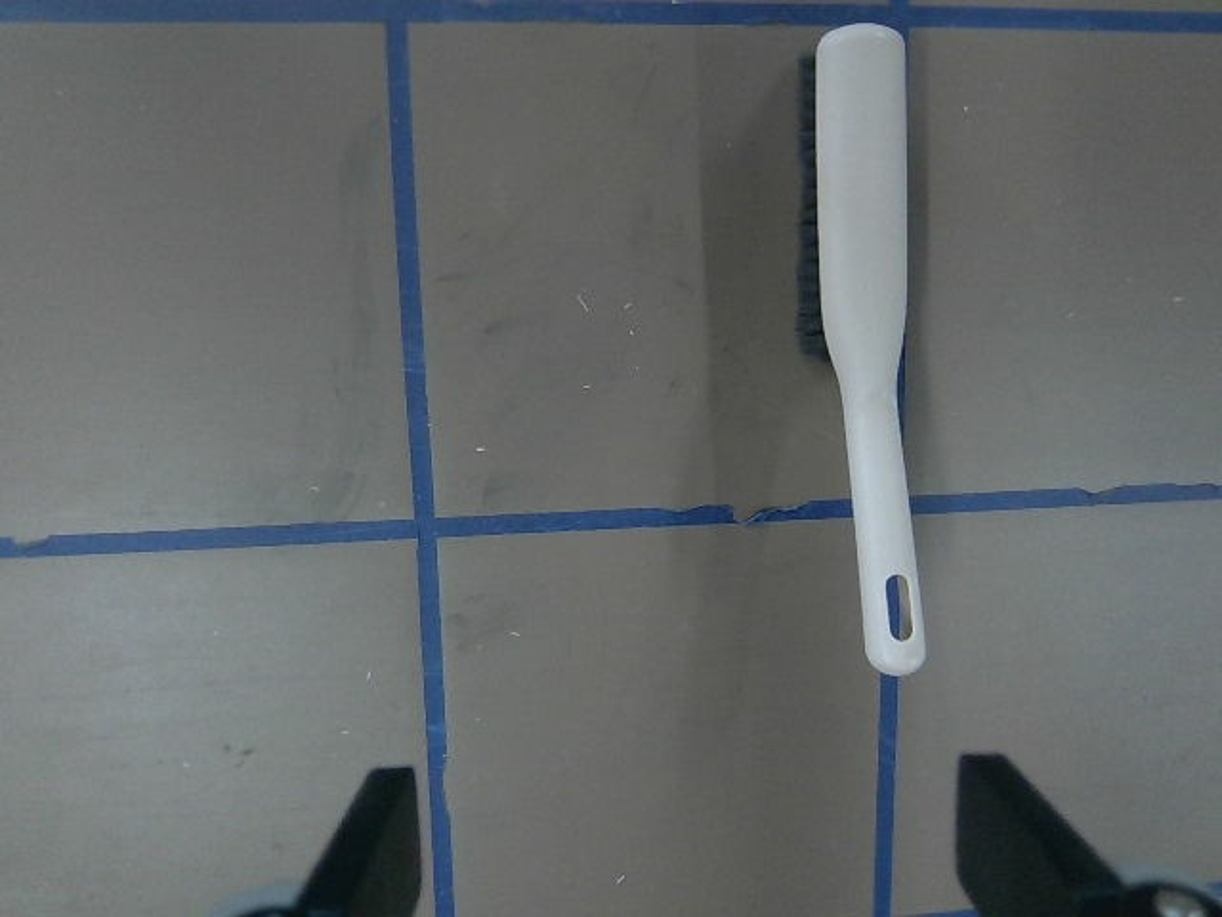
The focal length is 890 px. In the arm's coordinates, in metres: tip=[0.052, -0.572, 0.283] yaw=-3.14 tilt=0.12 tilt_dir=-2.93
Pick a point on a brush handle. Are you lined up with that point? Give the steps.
Brush handle: pixel (871, 419)
Going straight down, the gripper lands at: (578, 534)
Error right in the picture ≈ 0.125 m
Error up in the picture ≈ 0.056 m
Picture right, in the arm's axes = (cos(yaw), sin(yaw)) = (cos(-3.14), sin(-3.14)) = (-1.000, -0.002)
Picture up, in the arm's axes = (-sin(yaw), cos(yaw)) = (0.002, -1.000)
Move = error right × picture right + error up × picture up = 0.125 × (-1.000, -0.002) + 0.056 × (0.002, -1.000) = (-0.125, -0.056) m
Goal = tip + move = (0.052, -0.572) + (-0.125, -0.056) = (-0.073, -0.628) m
Length of the move = √((-0.125)² + (-0.056)²) = 0.137 m
Lined up (within 0.02 m)? 0.137 ≥ 0.02, so no
